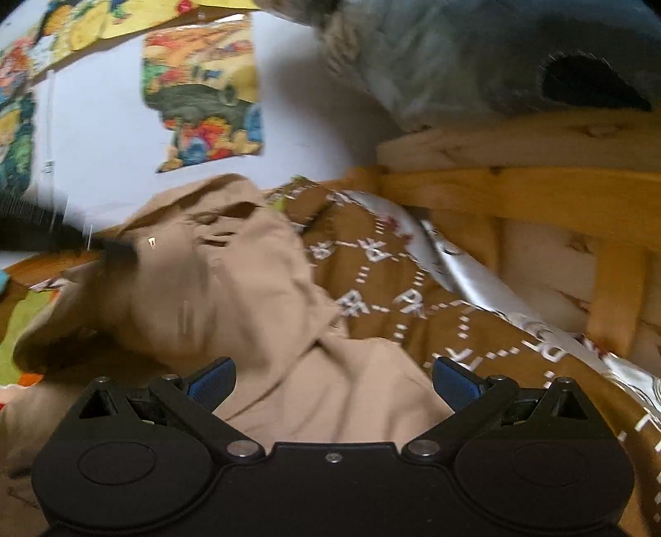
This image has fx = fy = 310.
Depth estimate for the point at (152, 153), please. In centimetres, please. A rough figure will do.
53
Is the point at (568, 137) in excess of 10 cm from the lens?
Yes
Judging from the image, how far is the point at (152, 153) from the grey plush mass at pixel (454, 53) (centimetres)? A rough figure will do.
59
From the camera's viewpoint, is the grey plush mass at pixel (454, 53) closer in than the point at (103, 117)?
Yes
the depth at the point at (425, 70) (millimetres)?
266
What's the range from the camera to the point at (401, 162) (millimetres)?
524
